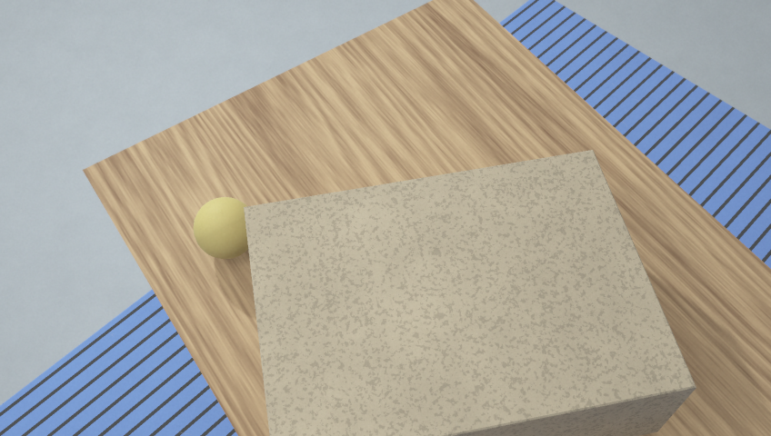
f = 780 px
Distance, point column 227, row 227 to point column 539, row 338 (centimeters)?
20.2 centimetres

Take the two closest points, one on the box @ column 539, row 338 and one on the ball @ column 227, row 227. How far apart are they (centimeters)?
0.8 centimetres

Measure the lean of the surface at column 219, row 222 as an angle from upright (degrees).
66°

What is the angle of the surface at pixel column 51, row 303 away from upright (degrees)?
90°

